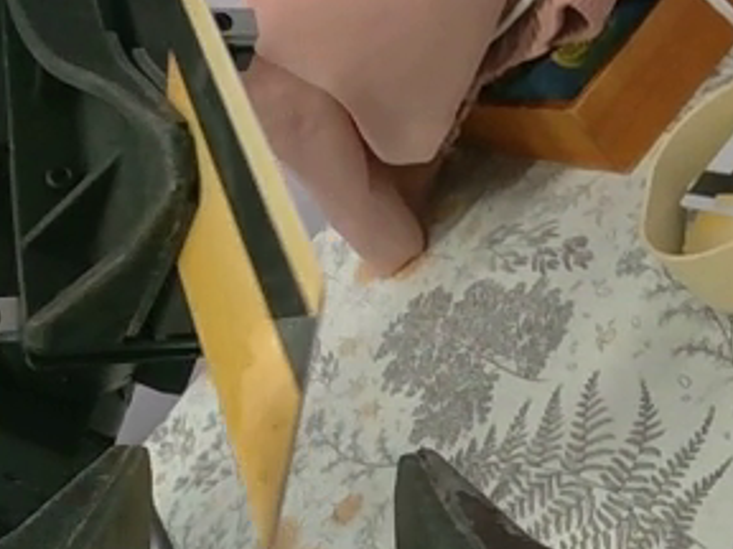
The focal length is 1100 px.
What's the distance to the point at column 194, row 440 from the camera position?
It's roughly 75.7 cm from the lens.

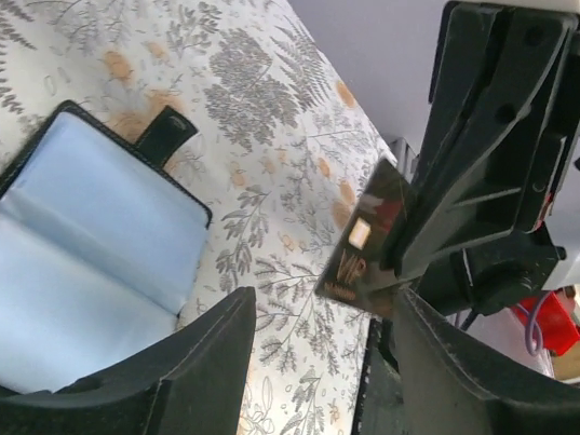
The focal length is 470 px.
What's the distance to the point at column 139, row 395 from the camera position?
It's roughly 6.7 cm from the lens.

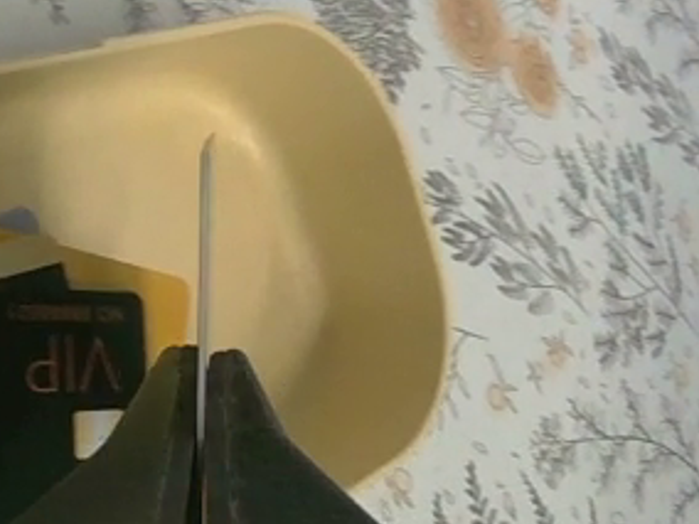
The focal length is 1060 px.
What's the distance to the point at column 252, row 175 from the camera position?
It's roughly 26.5 cm from the lens.

